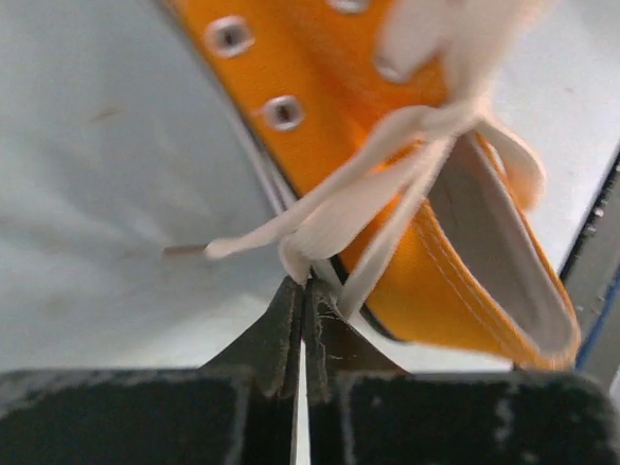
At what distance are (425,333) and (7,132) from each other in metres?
0.125

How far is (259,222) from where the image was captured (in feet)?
0.494

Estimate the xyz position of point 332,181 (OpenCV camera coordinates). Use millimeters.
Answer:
(6, -13, 117)

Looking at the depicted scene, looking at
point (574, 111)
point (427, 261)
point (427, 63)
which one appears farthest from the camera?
point (574, 111)

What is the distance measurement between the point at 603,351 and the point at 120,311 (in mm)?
321

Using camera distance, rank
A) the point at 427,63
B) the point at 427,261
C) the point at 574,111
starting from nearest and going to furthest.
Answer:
the point at 427,63, the point at 427,261, the point at 574,111

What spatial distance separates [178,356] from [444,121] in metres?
0.105

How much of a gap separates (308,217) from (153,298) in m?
0.054

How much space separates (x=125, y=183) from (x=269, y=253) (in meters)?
0.052

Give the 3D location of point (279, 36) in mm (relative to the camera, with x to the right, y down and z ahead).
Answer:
(-8, -51, 118)

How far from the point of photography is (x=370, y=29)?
0.358ft

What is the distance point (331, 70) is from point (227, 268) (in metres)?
0.069

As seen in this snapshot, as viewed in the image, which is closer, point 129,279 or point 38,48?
point 38,48

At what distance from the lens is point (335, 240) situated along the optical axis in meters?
0.119

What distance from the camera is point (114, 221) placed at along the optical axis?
4.94 inches

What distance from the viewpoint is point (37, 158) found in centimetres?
11.3

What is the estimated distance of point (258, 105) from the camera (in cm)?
12.4

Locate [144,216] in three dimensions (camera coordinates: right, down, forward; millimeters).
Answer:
(-47, -5, 130)

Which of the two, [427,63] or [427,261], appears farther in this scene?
[427,261]

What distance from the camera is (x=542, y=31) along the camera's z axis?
0.215 metres

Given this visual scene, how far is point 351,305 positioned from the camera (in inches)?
5.05

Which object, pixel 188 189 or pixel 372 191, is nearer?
pixel 372 191

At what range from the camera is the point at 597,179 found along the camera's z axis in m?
0.271
